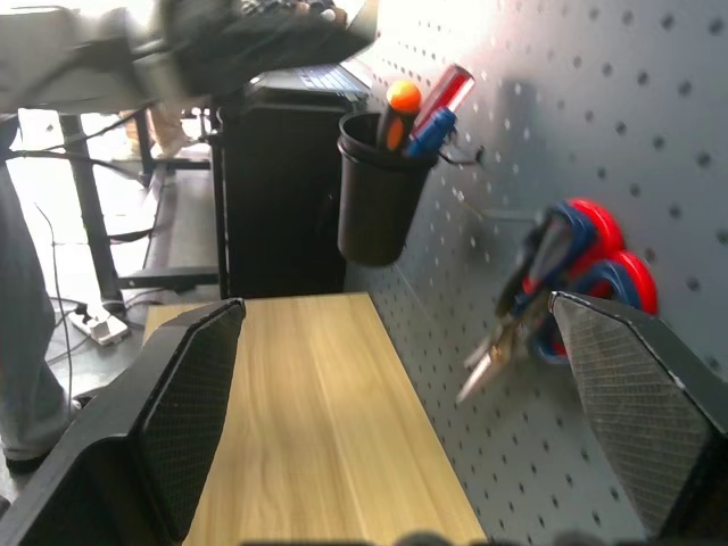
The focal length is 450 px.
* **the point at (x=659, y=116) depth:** 20.6 cm
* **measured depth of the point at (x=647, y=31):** 21.0 cm
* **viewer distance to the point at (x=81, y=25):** 26.8 cm
